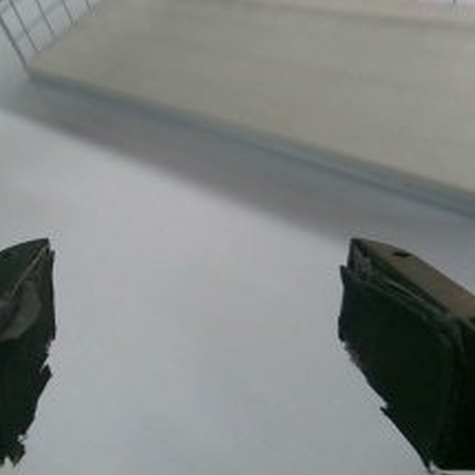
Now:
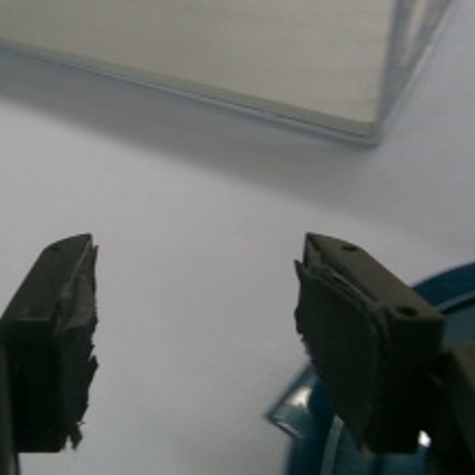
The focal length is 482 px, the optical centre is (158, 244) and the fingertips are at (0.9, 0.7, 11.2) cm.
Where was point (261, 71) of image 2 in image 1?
[386, 139]
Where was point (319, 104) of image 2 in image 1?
[455, 178]
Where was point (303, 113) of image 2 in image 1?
[436, 186]
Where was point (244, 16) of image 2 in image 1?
[363, 79]
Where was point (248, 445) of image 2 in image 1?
out of view
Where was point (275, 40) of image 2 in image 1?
[399, 106]
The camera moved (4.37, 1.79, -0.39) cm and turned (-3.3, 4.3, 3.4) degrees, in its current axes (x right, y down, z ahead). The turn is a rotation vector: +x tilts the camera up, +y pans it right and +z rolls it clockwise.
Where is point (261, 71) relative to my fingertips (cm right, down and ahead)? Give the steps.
In image 1: (386, 139)
Lens distortion: small
Corrected for the turn = (386, 139) rotated by (3.3, -4.3, -3.4) degrees = (339, 101)
Shift in x = 339 − 261 = 78 px
Pixels from centre = 339 − 158 = 181 px
Depth = (focal length × move right − pixels from centre × move ahead) ÷ shift = (482 × 4.37 − 181 × (-0.39)) ÷ 78 = (2106.34 − (-70.59)) ÷ 78 = 2176.93 ÷ 78 = 27.9 cm
Right of the camera = (x − centre x) × depth ÷ focal length = (261 − 158) × 27.9 ÷ 482 = 6.0 cm
Down from the camera = (y − centre y) × depth ÷ focal length = (71 − 244) × 27.9 ÷ 482 = -10.0 cm
From the fingertips = (right, down, depth) − fingertips = (6.0, -10.0, 27.9) − (0.9, 0.7, 11.2) = (5.1, -10.7, 16.7) cm
If I closed now, would that point be between the fingertips? no
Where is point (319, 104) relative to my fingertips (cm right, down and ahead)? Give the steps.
In image 1: (455, 178)
Lens distortion: small
Corrected for the turn = (455, 178) rotated by (3.3, -4.3, -3.4) degrees = (405, 137)
Shift in x = 405 − 319 = 86 px
Pixels from centre = 405 − 158 = 247 px
Depth = (focal length × move right − pixels from centre × move ahead) ÷ shift = (482 × 4.37 − 247 × (-0.39)) ÷ 86 = (2106.34 − (-96.33)) ÷ 86 = 2202.67 ÷ 86 = 25.6 cm
Right of the camera = (x − centre x) × depth ÷ focal length = (319 − 158) × 25.6 ÷ 482 = 8.6 cm
Down from the camera = (y − centre y) × depth ÷ focal length = (104 − 244) × 25.6 ÷ 482 = -7.4 cm
From the fingertips = (right, down, depth) − fingertips = (8.6, -7.4, 25.6) − (0.9, 0.7, 11.2) = (7.7, -8.1, 14.4) cm
If I closed now, would that point be between the fingertips? no
